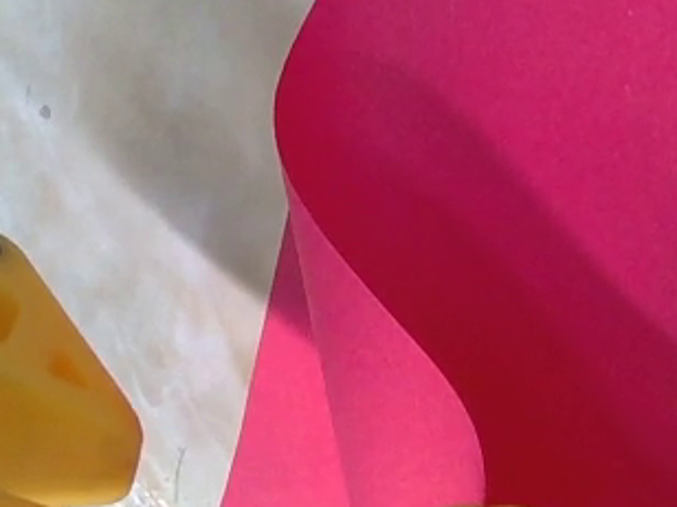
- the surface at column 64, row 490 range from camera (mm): 120
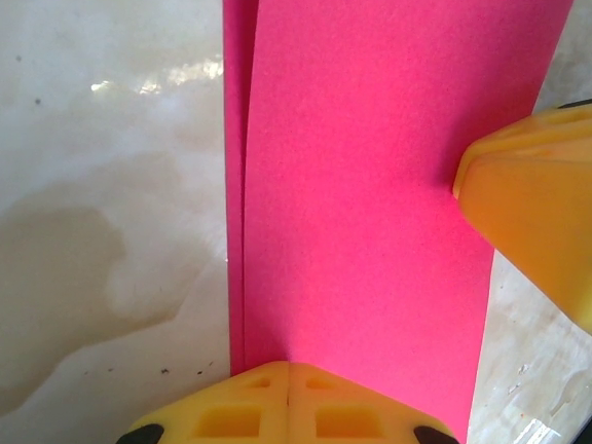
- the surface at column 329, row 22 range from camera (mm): 71
